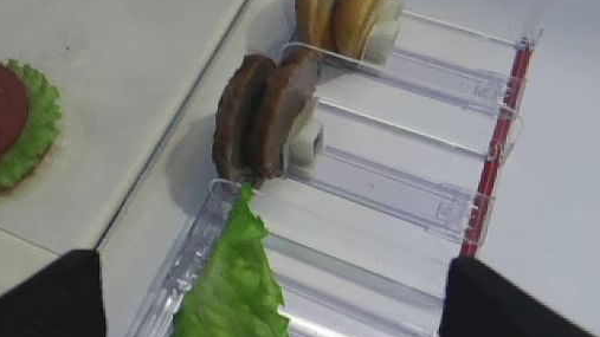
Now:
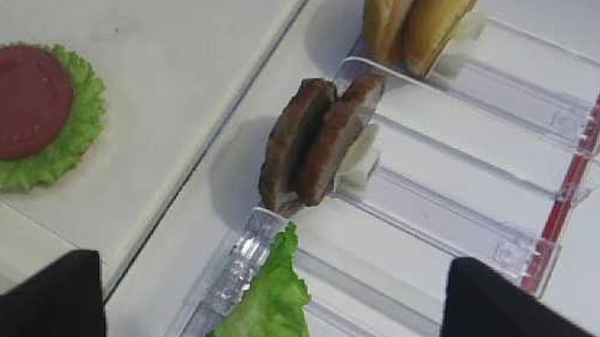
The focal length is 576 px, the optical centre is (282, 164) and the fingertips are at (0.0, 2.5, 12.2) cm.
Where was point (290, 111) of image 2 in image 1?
[235, 81]
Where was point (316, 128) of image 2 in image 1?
[260, 95]
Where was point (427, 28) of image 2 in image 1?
[353, 9]
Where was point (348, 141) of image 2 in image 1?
[291, 109]
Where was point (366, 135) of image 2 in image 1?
[308, 107]
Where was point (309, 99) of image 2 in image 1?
[252, 68]
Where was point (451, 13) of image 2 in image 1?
out of view
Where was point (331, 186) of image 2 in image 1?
[282, 162]
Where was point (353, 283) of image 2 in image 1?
[309, 252]
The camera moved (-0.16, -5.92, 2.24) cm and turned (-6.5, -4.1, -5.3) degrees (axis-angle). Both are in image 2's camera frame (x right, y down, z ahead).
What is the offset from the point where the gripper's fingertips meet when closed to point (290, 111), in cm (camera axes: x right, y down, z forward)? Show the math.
Match in image 1: (235, 81)
Lens distortion: small
Corrected for the turn = (235, 81) rotated by (6.5, 4.1, 5.3) degrees = (287, 11)
Parallax in y = 11 − 111 = -100 px
Pixels from centre = 11 − 164 = -153 px
Depth = (focal length × move down − pixels from centre × move ahead) ÷ parallax = (576 × (-5.92) − (-153) × 2.24) ÷ (-100) = (-3409.92 − (-342.72)) ÷ (-100) = -3067.2 ÷ (-100) = 30.7 cm
Right of the camera = (x − centre x) × depth ÷ focal length = (290 − 282) × 30.7 ÷ 576 = 0.4 cm
Down from the camera = (y − centre y) × depth ÷ focal length = (111 − 164) × 30.7 ÷ 576 = -2.8 cm
From the fingertips = (right, down, depth) − fingertips = (0.4, -2.8, 30.7) − (0.0, 2.5, 12.2) = (0.4, -5.3, 18.5) cm
Between the fingers? no
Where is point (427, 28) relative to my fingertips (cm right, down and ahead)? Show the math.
Match in image 1: (353, 9)
Lens distortion: small
Corrected for the turn = (353, 9) rotated by (6.5, 4.1, 5.3) degrees = (417, -56)
Parallax in y = -56 − 28 = -84 px
Pixels from centre = -56 − 164 = -220 px
Depth = (focal length × move down − pixels from centre × move ahead) ÷ parallax = (576 × (-5.92) − (-220) × 2.24) ÷ (-84) = (-3409.92 − (-492.8)) ÷ (-84) = -2917.12 ÷ (-84) = 34.7 cm
Right of the camera = (x − centre x) × depth ÷ focal length = (427 − 282) × 34.7 ÷ 576 = 8.7 cm
Down from the camera = (y − centre y) × depth ÷ focal length = (28 − 164) × 34.7 ÷ 576 = -8.2 cm
From the fingertips = (right, down, depth) − fingertips = (8.7, -8.2, 34.7) − (0.0, 2.5, 12.2) = (8.7, -10.7, 22.5) cm
Between the fingers? no
